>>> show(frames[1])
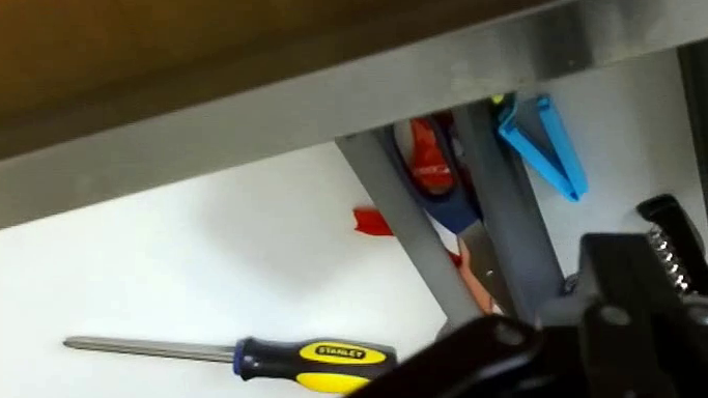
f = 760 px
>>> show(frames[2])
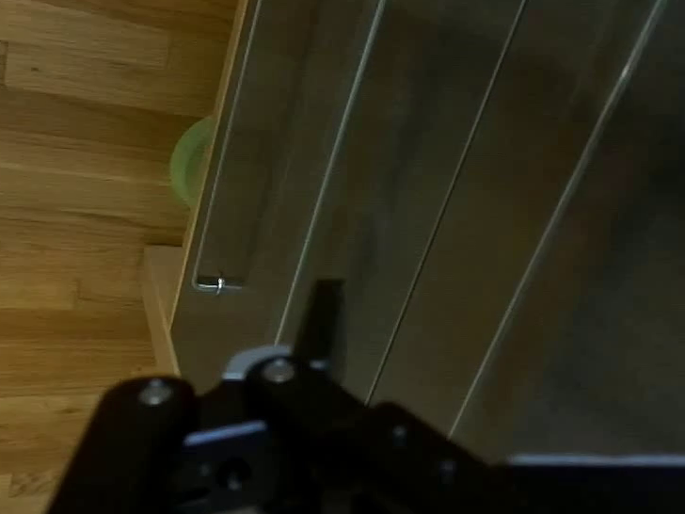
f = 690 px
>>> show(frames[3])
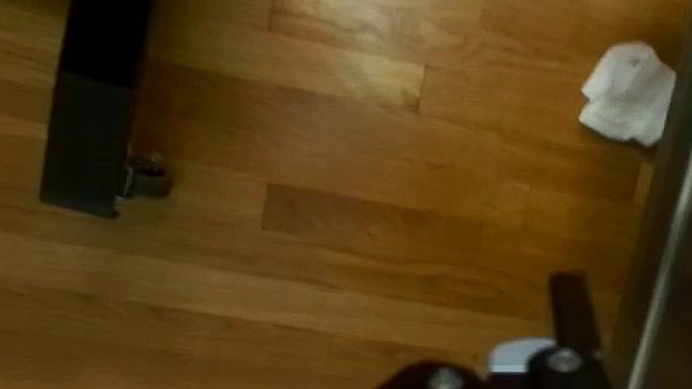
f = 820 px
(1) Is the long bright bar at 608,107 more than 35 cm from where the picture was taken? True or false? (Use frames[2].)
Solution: false
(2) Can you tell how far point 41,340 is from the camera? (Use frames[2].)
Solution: 111.5 cm from the camera.
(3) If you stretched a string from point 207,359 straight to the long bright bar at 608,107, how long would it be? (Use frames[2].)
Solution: I'd say 57.3 cm.
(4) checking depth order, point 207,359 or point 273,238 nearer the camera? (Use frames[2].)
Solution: point 273,238
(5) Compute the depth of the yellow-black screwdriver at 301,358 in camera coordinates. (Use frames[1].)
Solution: I'd say 45.8 cm.
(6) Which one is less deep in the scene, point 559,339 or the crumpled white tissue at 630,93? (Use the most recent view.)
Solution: That's point 559,339.
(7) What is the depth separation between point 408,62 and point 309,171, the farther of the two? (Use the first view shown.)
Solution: Depth difference is 21.5 cm.
